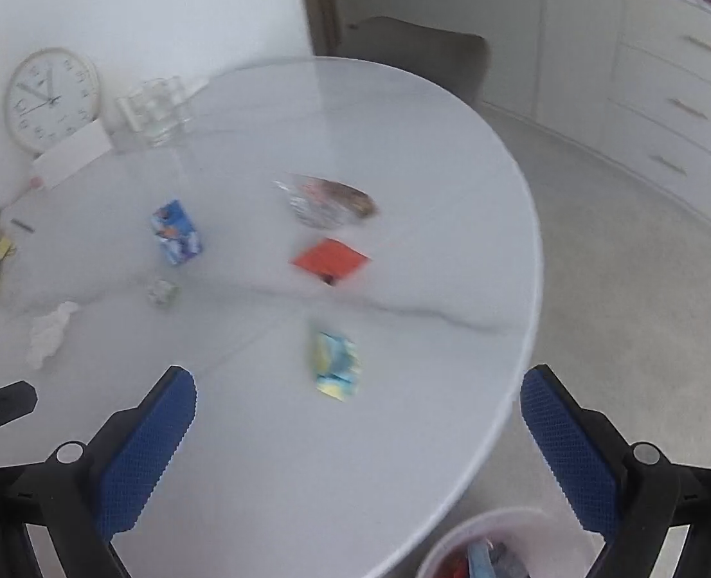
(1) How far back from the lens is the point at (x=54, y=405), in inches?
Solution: 14.0
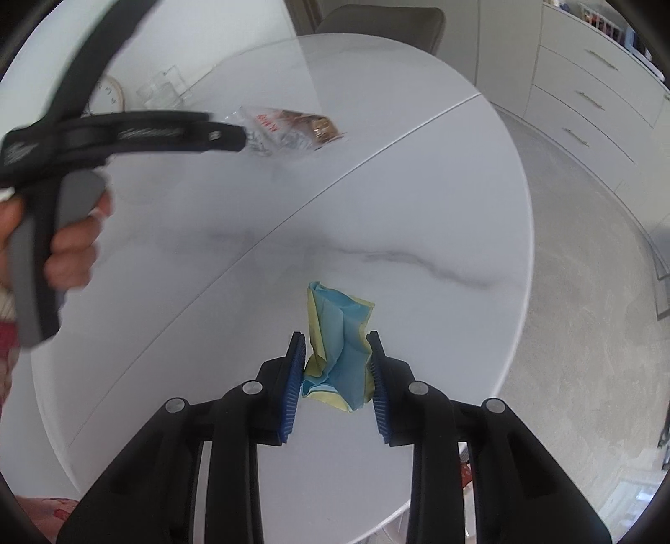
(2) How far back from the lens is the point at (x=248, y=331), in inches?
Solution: 7.6
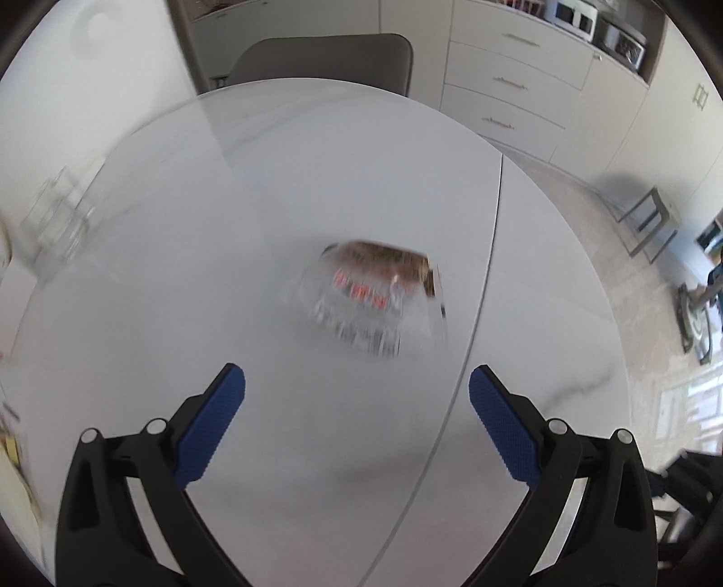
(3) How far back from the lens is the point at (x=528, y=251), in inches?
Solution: 8.9
